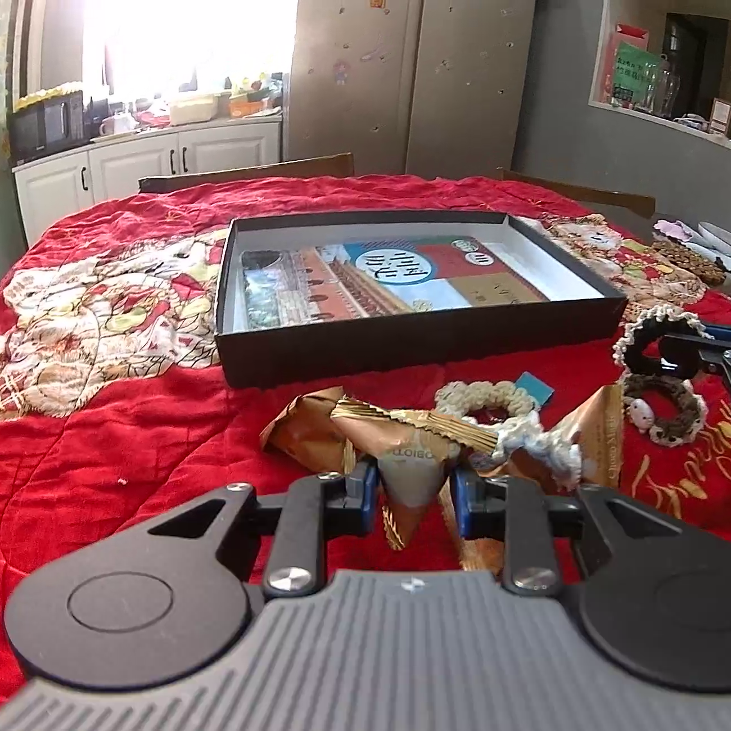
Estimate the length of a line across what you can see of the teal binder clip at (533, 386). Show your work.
Physical size ≈ 2.6 cm
Endpoints: (521, 374), (548, 402)
Apparent size = √((548 - 521)² + (402 - 374)²) = 39 px
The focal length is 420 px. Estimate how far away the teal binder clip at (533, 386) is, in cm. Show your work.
Depth = focal length · physical size / apparent size = 420 · 2.6 / 39 = 28.0 cm
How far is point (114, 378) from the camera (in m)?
0.239
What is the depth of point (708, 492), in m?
0.202
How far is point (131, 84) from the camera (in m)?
1.458
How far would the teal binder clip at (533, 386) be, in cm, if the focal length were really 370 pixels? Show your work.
Depth = focal length · physical size / apparent size = 370 · 2.6 / 39 = 24.7 cm
